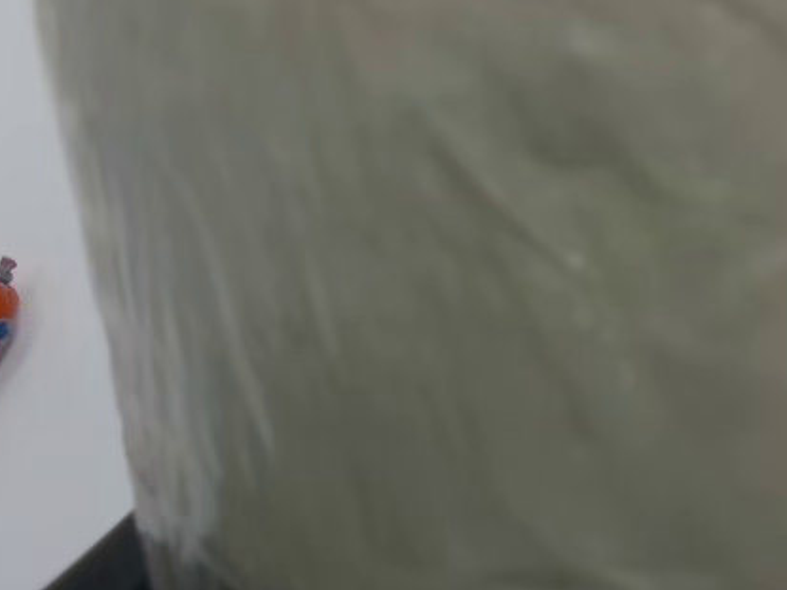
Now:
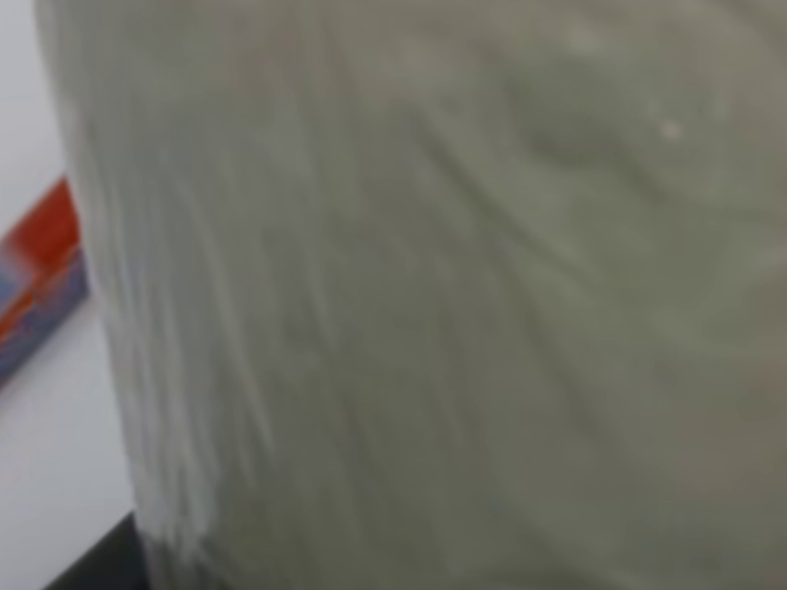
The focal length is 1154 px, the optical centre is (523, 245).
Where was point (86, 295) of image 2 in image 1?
out of view
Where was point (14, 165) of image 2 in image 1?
out of view
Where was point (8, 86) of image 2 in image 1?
out of view
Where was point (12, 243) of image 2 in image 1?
out of view
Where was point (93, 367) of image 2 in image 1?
out of view
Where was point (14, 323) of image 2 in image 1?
out of view
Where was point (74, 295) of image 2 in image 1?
out of view
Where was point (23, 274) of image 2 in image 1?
out of view
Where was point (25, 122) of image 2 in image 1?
out of view
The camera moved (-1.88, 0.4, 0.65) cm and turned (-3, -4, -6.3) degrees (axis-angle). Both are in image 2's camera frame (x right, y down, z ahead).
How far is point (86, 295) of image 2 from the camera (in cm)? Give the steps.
Match in image 1: out of view, so can't triangulate
Depth ≈ 36.0 cm
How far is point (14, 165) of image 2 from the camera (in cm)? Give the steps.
Match in image 1: out of view, so can't triangulate
Depth ≈ 37.9 cm
